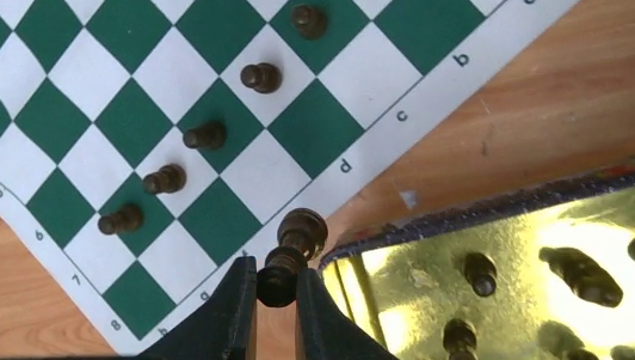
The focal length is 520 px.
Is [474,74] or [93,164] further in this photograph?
[93,164]

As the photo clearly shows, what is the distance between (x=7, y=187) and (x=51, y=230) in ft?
0.129

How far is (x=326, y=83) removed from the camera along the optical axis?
26.2cm

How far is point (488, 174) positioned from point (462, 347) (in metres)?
0.083

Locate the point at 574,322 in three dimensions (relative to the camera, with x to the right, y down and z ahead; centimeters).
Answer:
(12.3, 6.9, 25.2)

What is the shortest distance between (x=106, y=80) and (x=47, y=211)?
91mm

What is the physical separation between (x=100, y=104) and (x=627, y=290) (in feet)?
0.938

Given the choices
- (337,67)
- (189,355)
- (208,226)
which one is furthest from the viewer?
(208,226)

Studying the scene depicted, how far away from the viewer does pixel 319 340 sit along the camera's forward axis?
0.088 metres

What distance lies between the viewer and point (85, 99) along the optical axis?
289mm

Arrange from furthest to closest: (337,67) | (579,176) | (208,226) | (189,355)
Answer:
(208,226), (337,67), (579,176), (189,355)

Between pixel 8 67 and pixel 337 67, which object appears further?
pixel 8 67

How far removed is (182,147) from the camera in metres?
0.281

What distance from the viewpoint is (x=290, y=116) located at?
0.878 ft

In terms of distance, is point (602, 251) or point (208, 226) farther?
point (208, 226)

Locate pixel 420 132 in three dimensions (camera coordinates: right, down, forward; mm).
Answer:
(49, -23, 256)

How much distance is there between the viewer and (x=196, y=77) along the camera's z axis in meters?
0.275

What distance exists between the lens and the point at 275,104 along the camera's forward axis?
0.880ft

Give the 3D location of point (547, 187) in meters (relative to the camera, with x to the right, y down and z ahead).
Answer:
(0.098, 0.003, 0.229)

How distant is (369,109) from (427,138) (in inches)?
1.25

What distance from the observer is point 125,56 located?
281 mm

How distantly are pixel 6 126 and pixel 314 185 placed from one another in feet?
0.634

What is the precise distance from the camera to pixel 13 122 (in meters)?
0.300
